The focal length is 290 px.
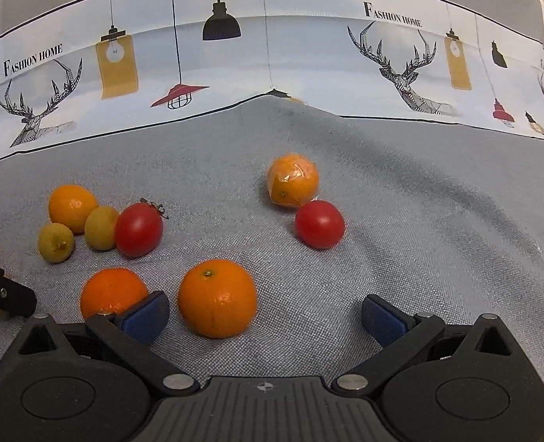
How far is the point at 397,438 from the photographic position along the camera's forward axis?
3.8cm

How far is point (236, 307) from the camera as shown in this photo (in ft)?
0.387

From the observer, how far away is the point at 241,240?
0.564 feet

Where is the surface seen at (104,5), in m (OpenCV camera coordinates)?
(-0.249, -0.327, 0.299)

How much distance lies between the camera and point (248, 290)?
12.4 centimetres

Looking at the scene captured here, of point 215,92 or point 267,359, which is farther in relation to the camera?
point 215,92

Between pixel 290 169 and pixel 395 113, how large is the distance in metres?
0.258

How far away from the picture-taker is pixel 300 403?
0.050m

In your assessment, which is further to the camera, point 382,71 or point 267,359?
point 382,71

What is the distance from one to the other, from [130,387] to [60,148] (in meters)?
0.325

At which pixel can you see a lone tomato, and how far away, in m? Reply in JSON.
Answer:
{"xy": [319, 224], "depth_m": 0.164}

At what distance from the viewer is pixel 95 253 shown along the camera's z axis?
6.27 inches

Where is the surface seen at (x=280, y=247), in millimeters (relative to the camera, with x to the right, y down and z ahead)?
(5, 15, 168)

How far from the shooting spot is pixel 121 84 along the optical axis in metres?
0.370

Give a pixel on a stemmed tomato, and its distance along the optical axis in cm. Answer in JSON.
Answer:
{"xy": [138, 230], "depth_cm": 15.3}

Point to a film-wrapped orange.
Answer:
(293,179)

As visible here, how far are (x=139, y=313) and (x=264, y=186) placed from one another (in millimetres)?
138

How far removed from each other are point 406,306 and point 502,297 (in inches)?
2.75

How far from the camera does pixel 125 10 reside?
1.031 ft

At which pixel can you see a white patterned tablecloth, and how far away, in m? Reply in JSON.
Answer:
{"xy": [230, 61], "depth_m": 0.389}

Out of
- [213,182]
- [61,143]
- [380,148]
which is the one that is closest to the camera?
[213,182]
